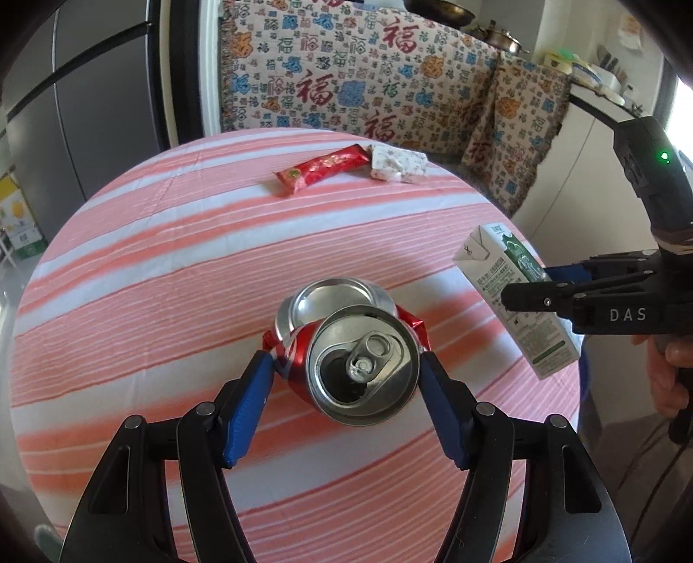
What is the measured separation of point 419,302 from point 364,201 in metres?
0.130

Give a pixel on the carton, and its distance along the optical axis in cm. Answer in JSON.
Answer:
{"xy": [498, 271], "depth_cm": 16.2}

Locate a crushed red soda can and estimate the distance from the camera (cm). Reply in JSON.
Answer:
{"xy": [360, 360], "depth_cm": 9.9}

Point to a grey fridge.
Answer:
(87, 95)

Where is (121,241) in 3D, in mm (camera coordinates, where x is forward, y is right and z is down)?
(189, -215, -45)

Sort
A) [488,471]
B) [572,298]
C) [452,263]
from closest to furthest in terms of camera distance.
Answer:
[488,471]
[572,298]
[452,263]

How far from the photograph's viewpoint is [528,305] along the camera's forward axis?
127 mm

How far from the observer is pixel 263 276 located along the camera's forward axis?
0.618ft

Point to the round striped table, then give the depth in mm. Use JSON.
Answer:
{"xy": [173, 269], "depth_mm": 179}

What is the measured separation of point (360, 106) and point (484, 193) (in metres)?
0.562

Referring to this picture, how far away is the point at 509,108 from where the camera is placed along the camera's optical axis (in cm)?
59.5

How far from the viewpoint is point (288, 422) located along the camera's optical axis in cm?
12.8

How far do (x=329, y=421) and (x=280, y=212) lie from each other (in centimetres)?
18.5

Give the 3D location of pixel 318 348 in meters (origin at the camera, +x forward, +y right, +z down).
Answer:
(0.100, -0.010, 0.023)

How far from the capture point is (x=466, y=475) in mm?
114

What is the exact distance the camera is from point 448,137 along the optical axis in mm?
803

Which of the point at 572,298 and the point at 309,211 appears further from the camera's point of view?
the point at 309,211

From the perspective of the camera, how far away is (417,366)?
100 mm

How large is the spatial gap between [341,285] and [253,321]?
0.073 meters

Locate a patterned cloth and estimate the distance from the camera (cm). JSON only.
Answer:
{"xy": [390, 78], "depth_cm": 60.4}

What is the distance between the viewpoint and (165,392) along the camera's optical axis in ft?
0.404

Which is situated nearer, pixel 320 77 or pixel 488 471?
pixel 488 471
